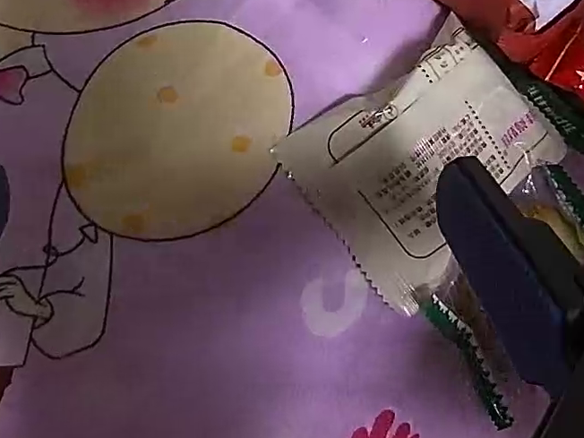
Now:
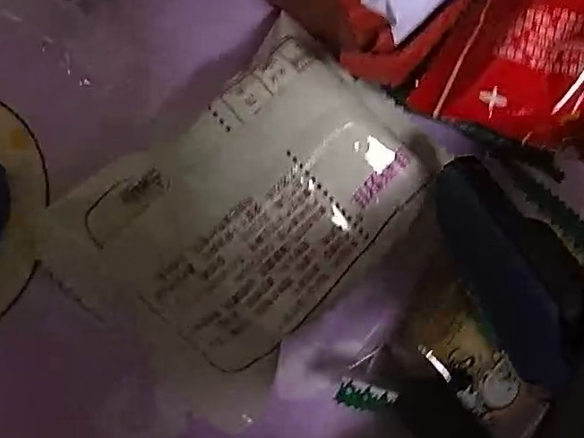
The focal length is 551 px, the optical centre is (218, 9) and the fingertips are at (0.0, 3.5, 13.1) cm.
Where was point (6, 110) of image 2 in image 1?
[265, 49]
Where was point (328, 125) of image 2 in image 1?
[488, 86]
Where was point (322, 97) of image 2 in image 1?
[485, 67]
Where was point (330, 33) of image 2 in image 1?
[491, 22]
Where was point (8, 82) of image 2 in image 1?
[265, 29]
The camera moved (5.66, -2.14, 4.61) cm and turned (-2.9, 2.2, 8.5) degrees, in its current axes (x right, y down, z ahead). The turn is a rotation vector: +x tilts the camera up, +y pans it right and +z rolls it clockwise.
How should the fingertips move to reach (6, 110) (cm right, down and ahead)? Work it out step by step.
Same point in image 1: (265, 49)
Lens distortion: large, but it mostly cancels out here
Corrected for the turn = (265, 49) rotated by (2.9, -2.2, -8.5) degrees = (247, 15)
Disparity in x = 247 - 6 = 241 px
Pixels from centre = 247 - 218 = 29 px
Depth = (focal length * move right - pixels from centre * move ahead) / disparity = (551 * 5.66 - 29 * 4.61) / 241 = (3118.66 - 133.69) / 241 = 2984.97 / 241 = 12.4 cm
Right of the camera: about -5.1 cm
Down from the camera: about 2.4 cm
From the fingertips = (right, down, depth) - fingertips = (-5.1, 2.4, 12.4) - (0.0, 3.5, 13.1) = (-5.1, -1.1, -0.7) cm
Between the fingers? no
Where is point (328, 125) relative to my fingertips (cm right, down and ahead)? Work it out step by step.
Same point in image 1: (488, 86)
Lens distortion: too large to triangulate
Depth by eye: about 11.4 cm
Right of the camera = (x - centre x) * depth / focal length = (328 - 218) * 11.4 / 551 = 2.3 cm
Down from the camera = (y - centre y) * depth / focal length = (125 - 9) * 11.4 / 551 = 2.4 cm
From the fingertips = (right, down, depth) - fingertips = (2.3, 2.4, 11.4) - (0.0, 3.5, 13.1) = (2.3, -1.1, -1.7) cm
Between the fingers? maybe
